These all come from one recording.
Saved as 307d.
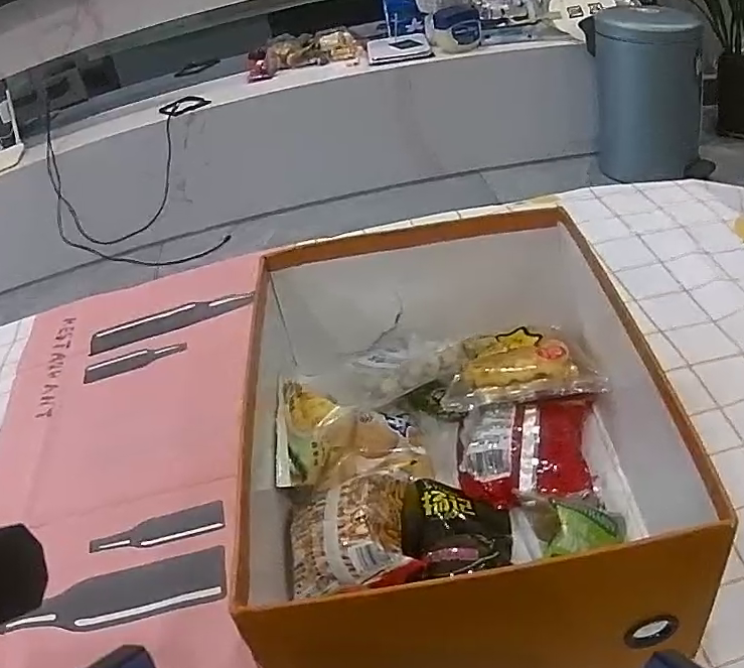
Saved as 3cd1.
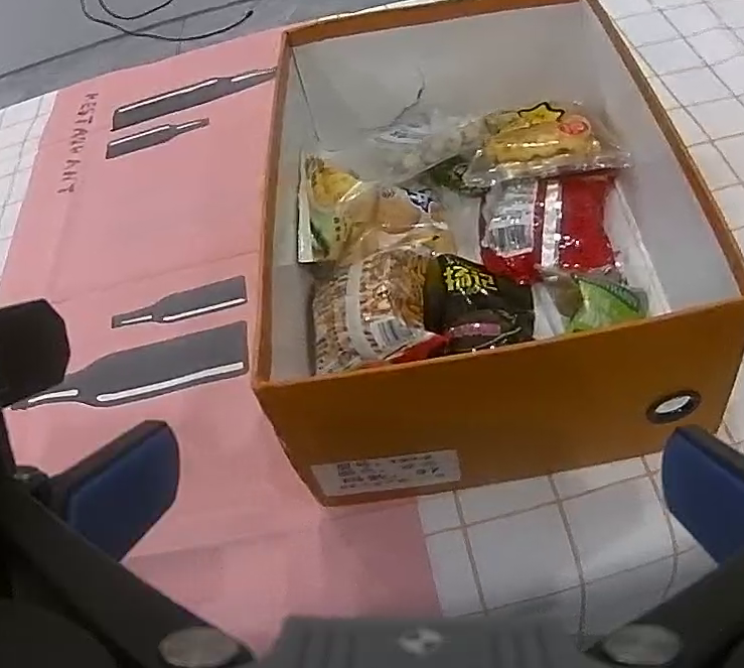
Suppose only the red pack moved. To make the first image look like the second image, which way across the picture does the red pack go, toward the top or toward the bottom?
toward the top
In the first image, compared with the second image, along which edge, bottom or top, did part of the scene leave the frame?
bottom
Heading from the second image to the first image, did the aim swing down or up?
up
